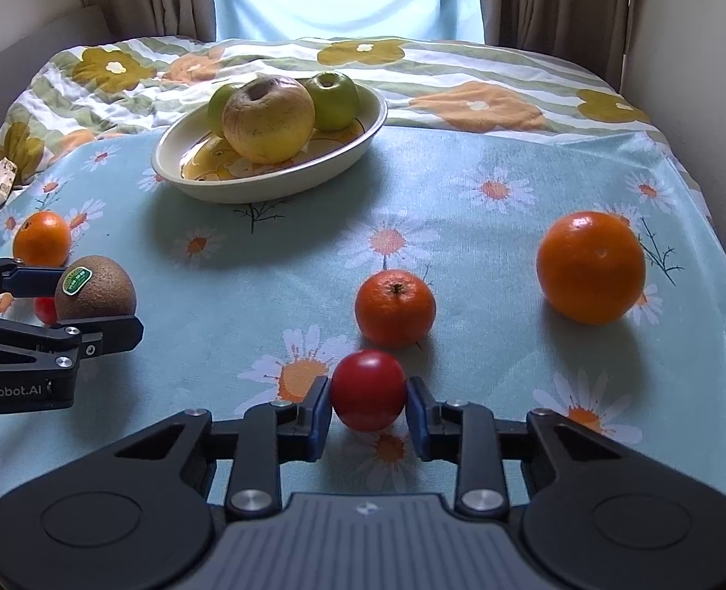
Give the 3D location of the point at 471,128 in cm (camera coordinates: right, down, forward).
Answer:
(20.1, -31.0, 66.5)

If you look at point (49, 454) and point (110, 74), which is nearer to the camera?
point (49, 454)

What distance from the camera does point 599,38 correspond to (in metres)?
0.977

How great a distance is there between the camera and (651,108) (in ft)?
2.792

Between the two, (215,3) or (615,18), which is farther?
(215,3)

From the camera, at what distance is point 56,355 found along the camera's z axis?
0.114 meters

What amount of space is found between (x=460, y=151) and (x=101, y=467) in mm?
314

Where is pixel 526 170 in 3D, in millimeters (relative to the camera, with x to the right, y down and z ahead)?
(129, -98, 281)

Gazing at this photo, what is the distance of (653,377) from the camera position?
163mm

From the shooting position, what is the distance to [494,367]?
0.179 metres

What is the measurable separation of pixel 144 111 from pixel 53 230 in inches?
35.71

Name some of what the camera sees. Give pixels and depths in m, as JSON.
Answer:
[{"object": "small mandarin", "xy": [395, 309], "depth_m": 0.173}, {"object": "pale blue daisy-print cloth", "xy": [466, 222], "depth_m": 0.245}, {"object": "small red tomato", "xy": [368, 389], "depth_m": 0.129}, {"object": "large orange", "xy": [591, 267], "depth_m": 0.163}, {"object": "flowered quilt", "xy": [466, 84], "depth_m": 0.806}]

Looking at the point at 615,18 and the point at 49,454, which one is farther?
the point at 615,18

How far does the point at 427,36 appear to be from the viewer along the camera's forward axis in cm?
129.0

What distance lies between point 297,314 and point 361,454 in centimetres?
8.3

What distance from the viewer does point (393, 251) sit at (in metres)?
0.232

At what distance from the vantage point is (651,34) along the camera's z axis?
74.8 centimetres

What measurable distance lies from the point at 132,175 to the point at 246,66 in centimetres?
84.9
